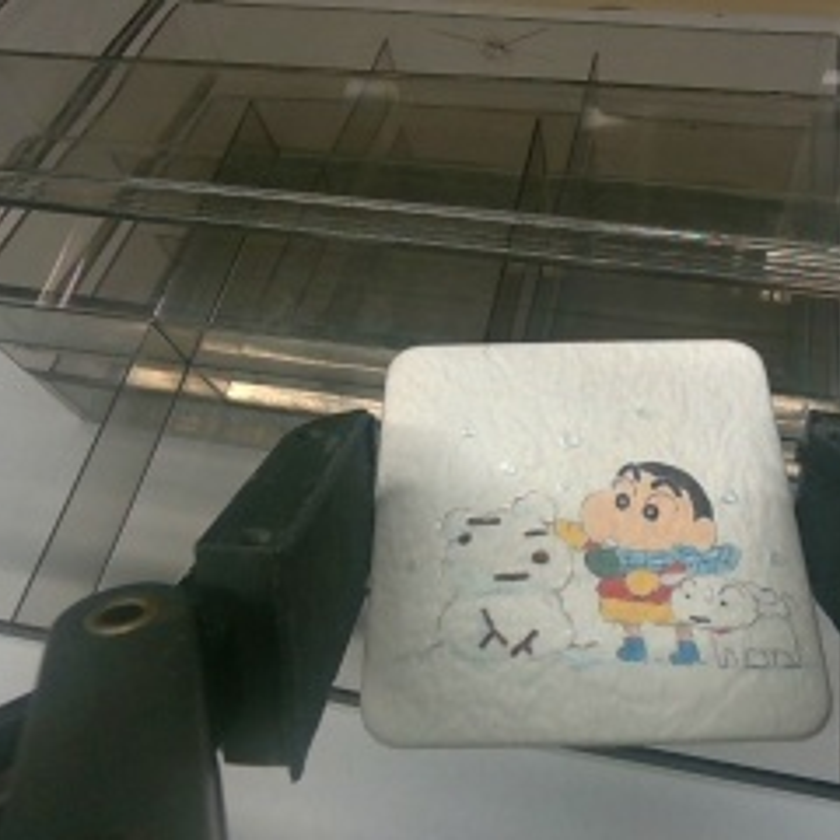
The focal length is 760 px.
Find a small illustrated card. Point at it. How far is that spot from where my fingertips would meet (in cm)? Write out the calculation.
Where the fingertips would meet: pixel (576, 463), depth ≈ 11.2 cm
Small illustrated card: pixel (593, 617), depth ≈ 8.3 cm
Ahead = object depth − fingertip depth = 8.3 − 11.2 = -2.9 cm
Right of the fingertips ≈ 0.0 cm
Down from the fingertips ≈ 1.5 cm
Total distance = √(ahead² + right² + down²) = √((-2.9)² + 0.0² + 1.5²) = 3.3 cm
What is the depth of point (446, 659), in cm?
8.2
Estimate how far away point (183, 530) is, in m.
0.231
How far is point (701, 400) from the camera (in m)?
0.095
